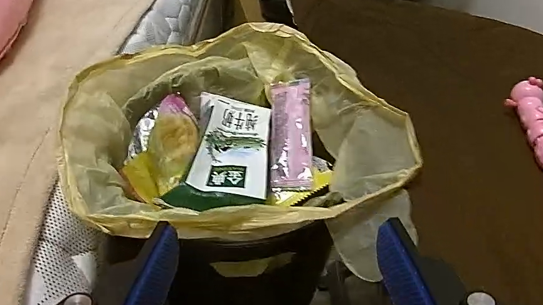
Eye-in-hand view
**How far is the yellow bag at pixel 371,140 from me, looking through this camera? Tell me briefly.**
From the lens, the yellow bag at pixel 371,140 is about 0.28 m away.

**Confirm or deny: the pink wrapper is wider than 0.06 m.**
No

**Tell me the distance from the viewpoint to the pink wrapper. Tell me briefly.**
The estimated depth of the pink wrapper from the camera is 0.31 m.

